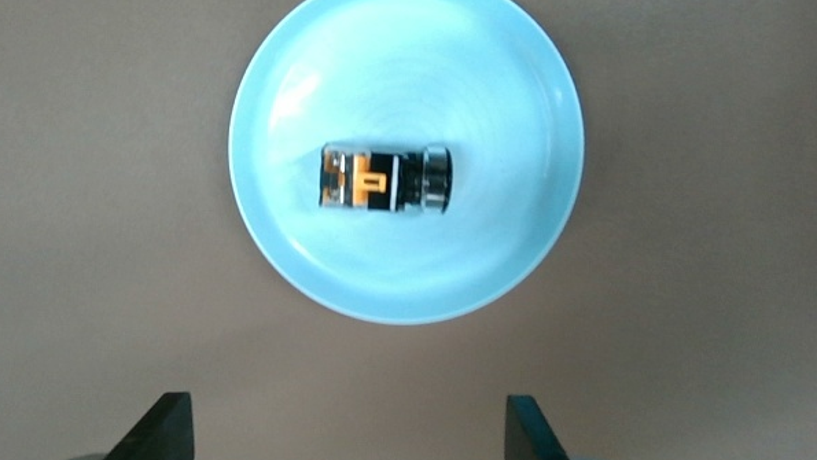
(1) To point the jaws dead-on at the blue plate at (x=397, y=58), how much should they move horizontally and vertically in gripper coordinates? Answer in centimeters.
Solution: right 1.8 cm; up 13.8 cm
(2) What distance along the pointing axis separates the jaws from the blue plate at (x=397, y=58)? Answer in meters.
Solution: roughly 0.127 m
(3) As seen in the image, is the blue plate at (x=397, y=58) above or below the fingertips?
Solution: above
